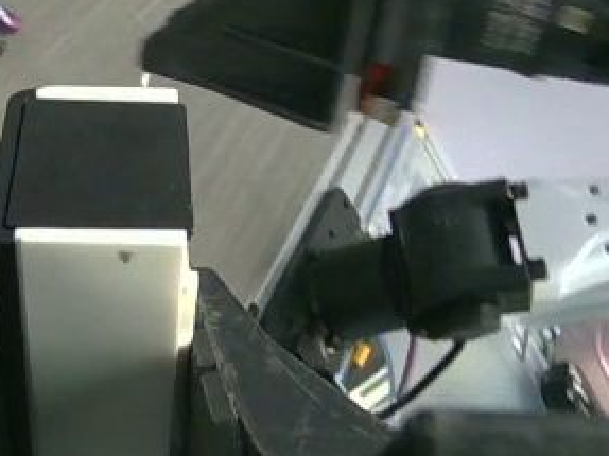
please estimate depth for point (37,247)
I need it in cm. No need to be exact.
I'd estimate 9cm.
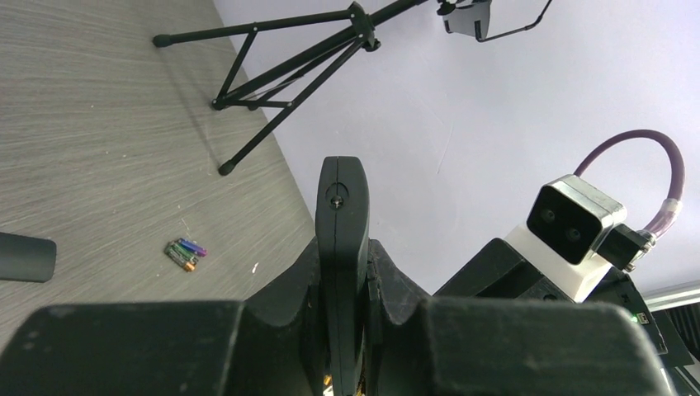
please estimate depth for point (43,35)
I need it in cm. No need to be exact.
I'd estimate 39cm.
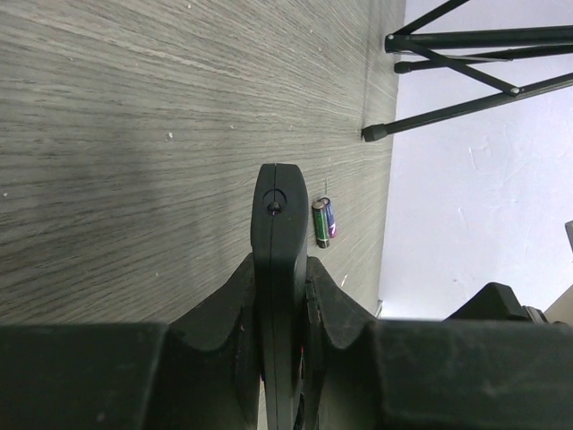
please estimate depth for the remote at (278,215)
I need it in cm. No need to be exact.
I'd estimate 9cm.
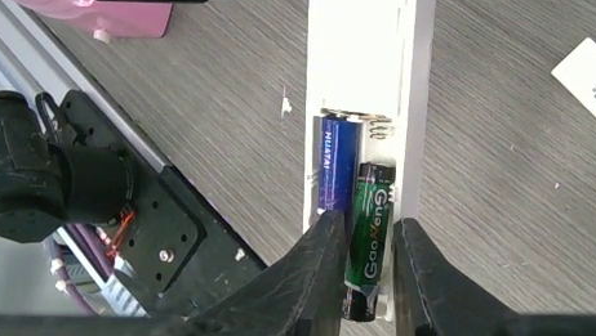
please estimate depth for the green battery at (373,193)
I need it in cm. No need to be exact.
I'd estimate 15cm.
